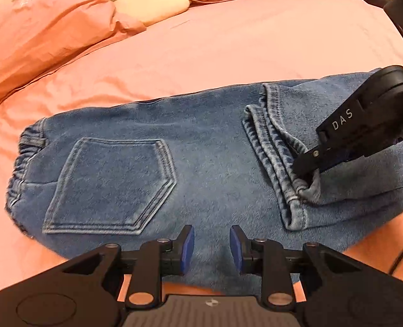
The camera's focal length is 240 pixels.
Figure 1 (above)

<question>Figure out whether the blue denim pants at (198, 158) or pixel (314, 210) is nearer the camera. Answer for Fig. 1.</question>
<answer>pixel (314, 210)</answer>
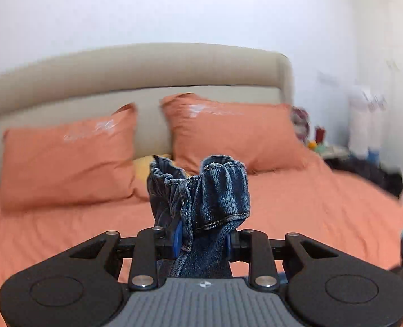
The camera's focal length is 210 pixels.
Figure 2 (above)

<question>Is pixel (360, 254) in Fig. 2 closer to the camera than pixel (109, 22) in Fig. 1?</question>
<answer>Yes.</answer>
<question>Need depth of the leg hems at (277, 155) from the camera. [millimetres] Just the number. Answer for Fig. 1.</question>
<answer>234</answer>
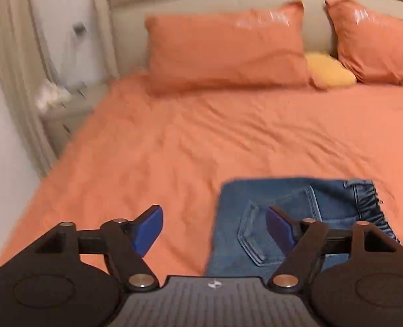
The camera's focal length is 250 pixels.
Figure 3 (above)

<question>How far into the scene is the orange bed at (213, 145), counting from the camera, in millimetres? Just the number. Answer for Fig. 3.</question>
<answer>621</answer>
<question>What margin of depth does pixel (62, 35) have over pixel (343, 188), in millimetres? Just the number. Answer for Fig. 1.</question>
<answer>269</answer>
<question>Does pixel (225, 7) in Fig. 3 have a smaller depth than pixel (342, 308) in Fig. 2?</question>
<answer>No.</answer>
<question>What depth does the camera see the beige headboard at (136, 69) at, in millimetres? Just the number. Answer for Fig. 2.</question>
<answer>849</answer>
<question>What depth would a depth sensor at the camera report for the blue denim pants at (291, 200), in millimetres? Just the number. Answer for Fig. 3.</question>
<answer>378</answer>
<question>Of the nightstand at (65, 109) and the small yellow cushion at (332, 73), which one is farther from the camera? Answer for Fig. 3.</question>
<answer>nightstand</answer>
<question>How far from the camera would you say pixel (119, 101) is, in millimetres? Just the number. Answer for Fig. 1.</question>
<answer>371</answer>
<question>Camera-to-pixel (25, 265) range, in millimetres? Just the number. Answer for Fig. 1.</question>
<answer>225</answer>
